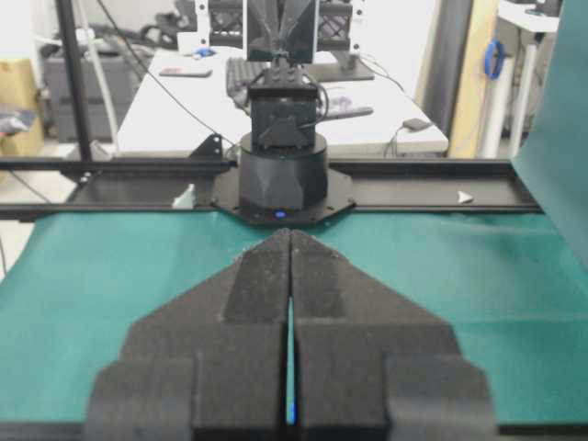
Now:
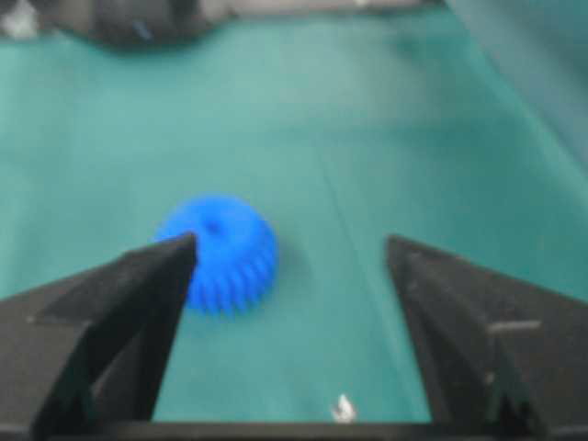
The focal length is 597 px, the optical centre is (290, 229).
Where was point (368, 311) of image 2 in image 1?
out of view
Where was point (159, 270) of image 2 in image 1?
on the gripper
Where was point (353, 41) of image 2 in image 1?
[455, 236]
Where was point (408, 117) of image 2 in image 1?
[502, 308]
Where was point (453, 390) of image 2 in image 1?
on the gripper
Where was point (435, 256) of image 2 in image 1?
on the gripper
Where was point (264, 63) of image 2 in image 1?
[376, 248]
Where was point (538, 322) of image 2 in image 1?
on the gripper
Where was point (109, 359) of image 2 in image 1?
on the gripper
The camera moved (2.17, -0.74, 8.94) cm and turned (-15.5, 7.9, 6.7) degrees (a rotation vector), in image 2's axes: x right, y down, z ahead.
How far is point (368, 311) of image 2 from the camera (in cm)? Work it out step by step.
In image 1: out of view, so can't triangulate
Depth by eye ~ 38.2 cm
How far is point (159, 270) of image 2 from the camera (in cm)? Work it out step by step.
In image 1: it moves with the camera, so can't triangulate
Depth by eye ~ 12.4 cm
